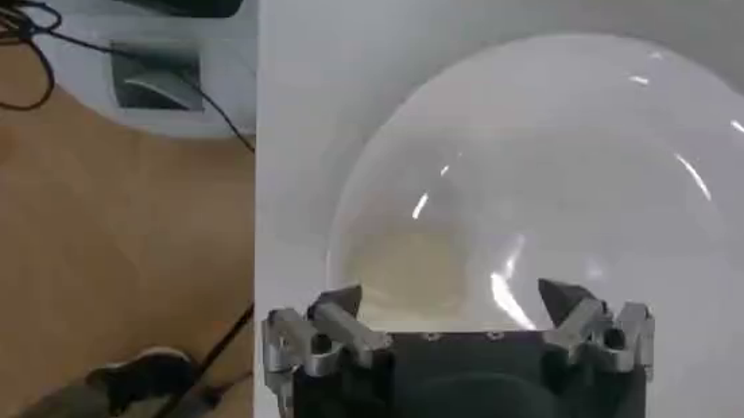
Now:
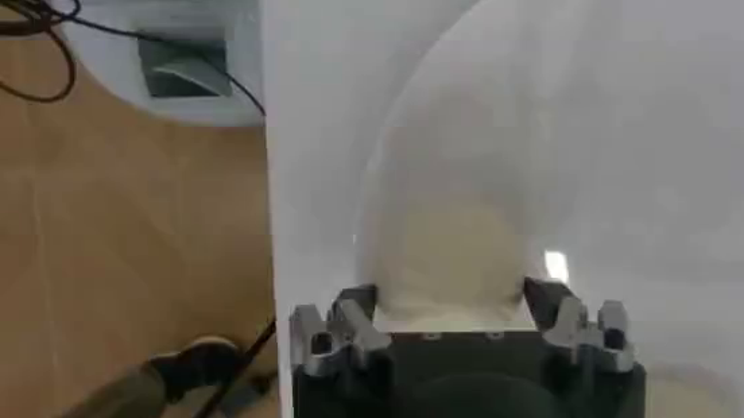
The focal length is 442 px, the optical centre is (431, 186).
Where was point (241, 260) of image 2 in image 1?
[200, 271]
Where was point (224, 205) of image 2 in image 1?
[185, 216]
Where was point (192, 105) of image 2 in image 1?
[162, 118]
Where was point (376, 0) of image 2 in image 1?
[352, 62]
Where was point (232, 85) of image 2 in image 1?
[203, 100]
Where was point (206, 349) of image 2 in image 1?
[157, 360]
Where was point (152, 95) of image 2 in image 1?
[121, 105]
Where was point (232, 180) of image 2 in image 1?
[195, 191]
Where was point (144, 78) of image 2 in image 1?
[114, 89]
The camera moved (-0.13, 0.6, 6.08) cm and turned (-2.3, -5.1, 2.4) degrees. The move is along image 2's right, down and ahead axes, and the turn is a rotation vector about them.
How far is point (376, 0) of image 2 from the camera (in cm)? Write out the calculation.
Same point in image 1: (352, 62)
Lens distortion: small
Without the rotation = (352, 62) rotated by (2.3, 5.1, -2.4) degrees = (386, 47)
Disparity in y = 47 - 0 = 47 px
Pixels from centre = 47 - 186 = -139 px
Depth = (focal length × move down - pixels from centre × move ahead) / disparity = (442 × 0.6 - (-139) × 6.08) / 47 = (265.2 - (-845.12)) / 47 = 1110.32 / 47 = 23.6 cm
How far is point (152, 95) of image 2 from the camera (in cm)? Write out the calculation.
Same point in image 1: (121, 105)
Lens distortion: small
Without the rotation = (121, 105) rotated by (2.3, 5.1, -2.4) degrees = (171, 103)
Disparity in x = 171 - 152 = 19 px
Pixels from centre = 171 - 431 = -260 px
Depth = (focal length × move right - pixels from centre × move ahead) / disparity = (442 × (-0.13) - (-260) × 6.08) / 19 = (-57.46 - (-1580.8)) / 19 = 1523.34 / 19 = 80.2 cm
